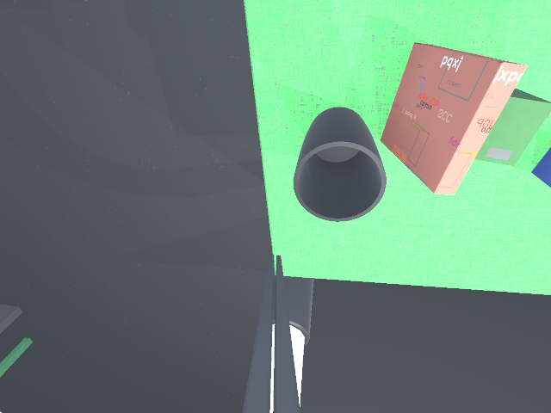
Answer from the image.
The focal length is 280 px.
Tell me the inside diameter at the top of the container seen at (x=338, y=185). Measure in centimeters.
6.3 cm.
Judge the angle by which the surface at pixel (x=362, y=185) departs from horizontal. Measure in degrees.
89 degrees.
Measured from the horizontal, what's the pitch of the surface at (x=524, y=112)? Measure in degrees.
0 degrees.
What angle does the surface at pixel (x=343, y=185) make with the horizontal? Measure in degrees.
88 degrees.
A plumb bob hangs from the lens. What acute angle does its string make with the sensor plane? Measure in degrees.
55 degrees.
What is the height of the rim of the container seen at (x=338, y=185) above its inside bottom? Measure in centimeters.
10.3 cm.
